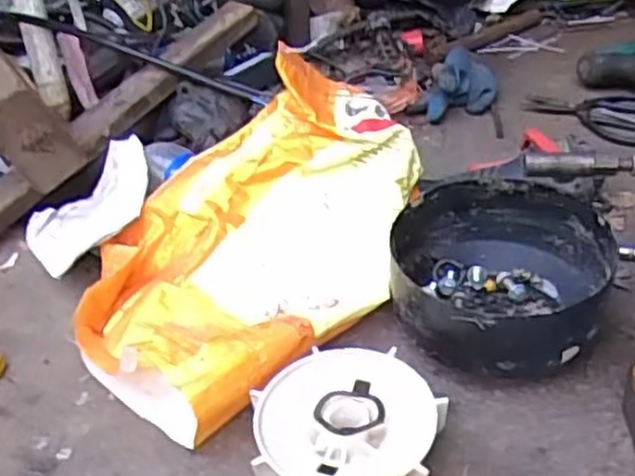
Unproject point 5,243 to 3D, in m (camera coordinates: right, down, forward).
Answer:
(-0.323, 0.005, 0.783)

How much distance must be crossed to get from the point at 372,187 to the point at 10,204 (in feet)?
1.228

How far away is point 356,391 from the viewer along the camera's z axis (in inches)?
21.75

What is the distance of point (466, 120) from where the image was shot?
3.115 feet

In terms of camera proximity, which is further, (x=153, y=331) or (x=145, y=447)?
(x=153, y=331)

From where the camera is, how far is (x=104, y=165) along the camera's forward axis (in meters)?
0.833

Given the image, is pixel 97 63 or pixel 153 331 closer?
pixel 153 331

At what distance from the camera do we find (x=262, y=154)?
2.327 feet

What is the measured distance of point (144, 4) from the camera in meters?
1.038

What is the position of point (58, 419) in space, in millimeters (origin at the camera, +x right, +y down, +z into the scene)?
(-201, 142, 586)

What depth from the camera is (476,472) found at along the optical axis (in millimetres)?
512

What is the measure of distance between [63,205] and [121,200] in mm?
81

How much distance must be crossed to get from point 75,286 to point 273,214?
0.670ft

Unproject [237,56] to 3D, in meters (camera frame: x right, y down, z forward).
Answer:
(-0.108, -0.246, 1.013)

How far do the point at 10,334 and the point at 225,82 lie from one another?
38.3 cm

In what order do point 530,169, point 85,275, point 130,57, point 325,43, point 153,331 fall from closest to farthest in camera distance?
point 530,169 < point 153,331 < point 85,275 < point 130,57 < point 325,43

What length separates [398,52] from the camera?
107.9cm

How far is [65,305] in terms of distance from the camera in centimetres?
70.3

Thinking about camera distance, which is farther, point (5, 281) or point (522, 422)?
point (5, 281)

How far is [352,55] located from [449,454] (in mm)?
682

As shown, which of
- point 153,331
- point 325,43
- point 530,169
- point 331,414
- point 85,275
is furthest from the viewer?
point 325,43

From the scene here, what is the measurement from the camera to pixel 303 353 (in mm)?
573

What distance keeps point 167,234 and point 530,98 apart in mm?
538
